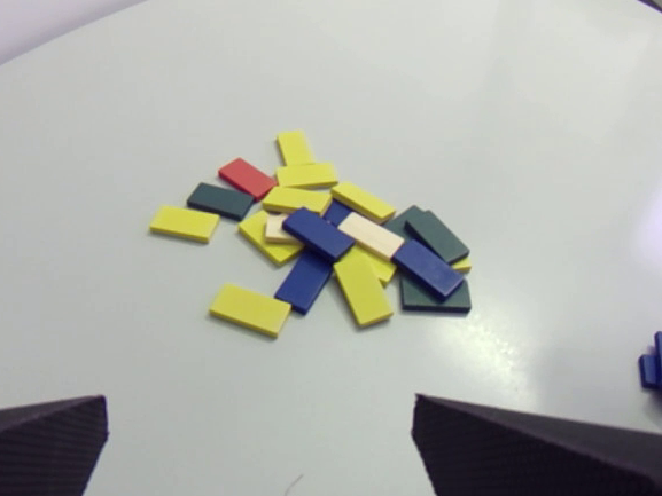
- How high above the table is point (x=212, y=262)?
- 0.0 cm
